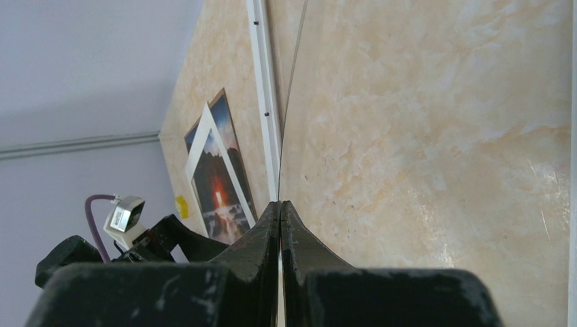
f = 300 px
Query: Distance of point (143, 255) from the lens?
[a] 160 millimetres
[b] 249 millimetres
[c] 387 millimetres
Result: [c] 387 millimetres
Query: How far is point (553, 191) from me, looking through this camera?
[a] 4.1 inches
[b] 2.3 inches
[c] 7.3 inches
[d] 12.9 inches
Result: [c] 7.3 inches
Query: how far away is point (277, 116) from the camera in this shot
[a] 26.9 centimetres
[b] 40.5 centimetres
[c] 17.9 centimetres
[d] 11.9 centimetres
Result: [b] 40.5 centimetres
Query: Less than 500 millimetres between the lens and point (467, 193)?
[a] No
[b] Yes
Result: [b] Yes
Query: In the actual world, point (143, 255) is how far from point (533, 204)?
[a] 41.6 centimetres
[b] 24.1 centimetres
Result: [a] 41.6 centimetres
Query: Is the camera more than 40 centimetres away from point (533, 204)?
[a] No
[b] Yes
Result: [a] No
